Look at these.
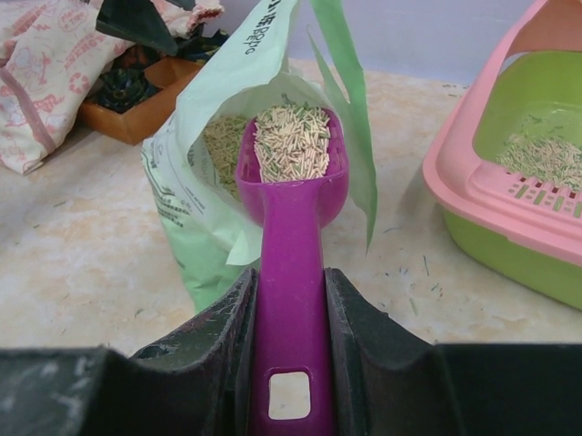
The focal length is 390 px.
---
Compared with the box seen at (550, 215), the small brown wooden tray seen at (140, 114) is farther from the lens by 29.8 centimeters.
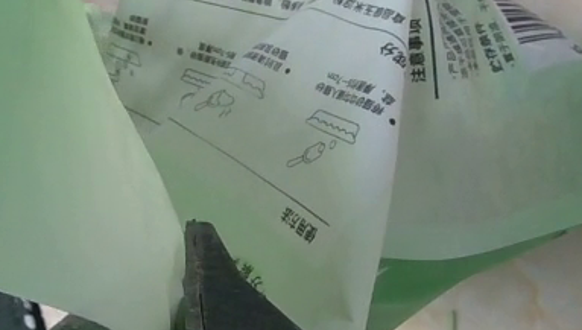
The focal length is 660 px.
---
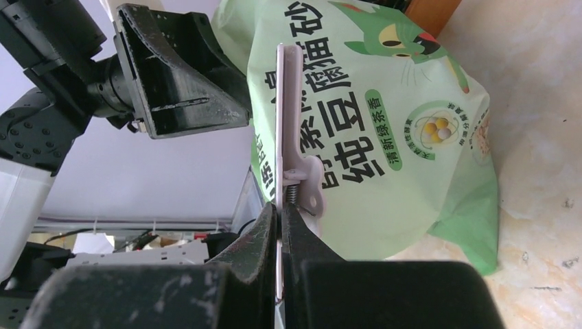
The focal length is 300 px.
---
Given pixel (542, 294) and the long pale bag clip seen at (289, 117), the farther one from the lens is pixel (542, 294).
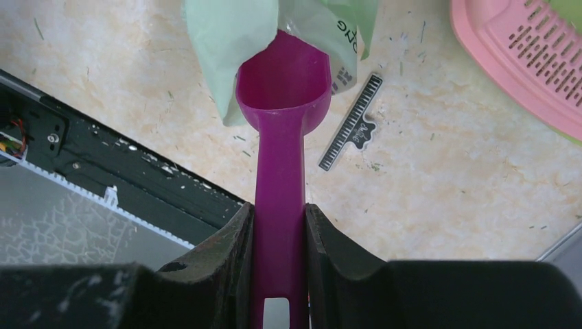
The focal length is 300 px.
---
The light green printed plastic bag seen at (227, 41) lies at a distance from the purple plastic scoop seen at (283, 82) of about 4.6 centimeters.
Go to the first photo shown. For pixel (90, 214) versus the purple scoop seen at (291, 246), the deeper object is pixel (90, 214).
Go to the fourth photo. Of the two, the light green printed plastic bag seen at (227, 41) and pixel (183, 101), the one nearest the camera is the light green printed plastic bag seen at (227, 41).
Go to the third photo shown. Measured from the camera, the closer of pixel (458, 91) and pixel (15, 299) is pixel (458, 91).
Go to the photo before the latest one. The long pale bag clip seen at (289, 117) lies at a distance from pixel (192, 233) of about 80.9 centimeters.
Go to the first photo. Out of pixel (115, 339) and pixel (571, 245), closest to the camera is pixel (571, 245).
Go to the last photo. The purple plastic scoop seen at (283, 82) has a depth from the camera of 19.2 centimeters.
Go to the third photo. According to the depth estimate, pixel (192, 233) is 86.6 centimeters from the camera.
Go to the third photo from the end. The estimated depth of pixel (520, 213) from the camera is 20.1 centimeters.
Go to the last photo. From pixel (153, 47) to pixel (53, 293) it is 43.3 centimeters.
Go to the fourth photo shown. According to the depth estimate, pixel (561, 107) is 29.6 centimeters from the camera.
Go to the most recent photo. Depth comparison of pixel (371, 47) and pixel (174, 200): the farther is pixel (174, 200).
